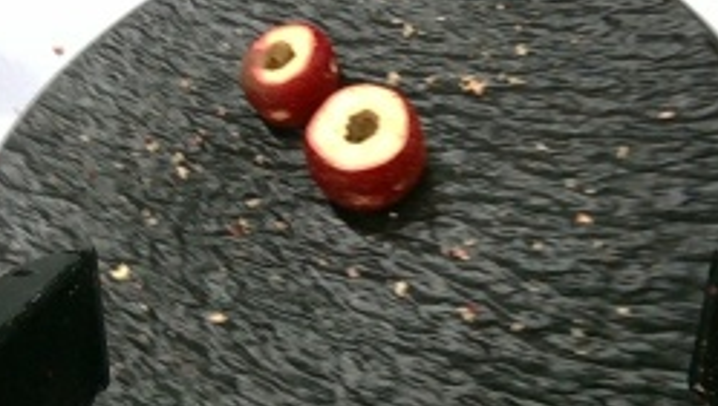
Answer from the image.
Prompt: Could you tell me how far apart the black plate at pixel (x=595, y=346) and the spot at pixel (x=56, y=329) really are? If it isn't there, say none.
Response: ~3.9 in

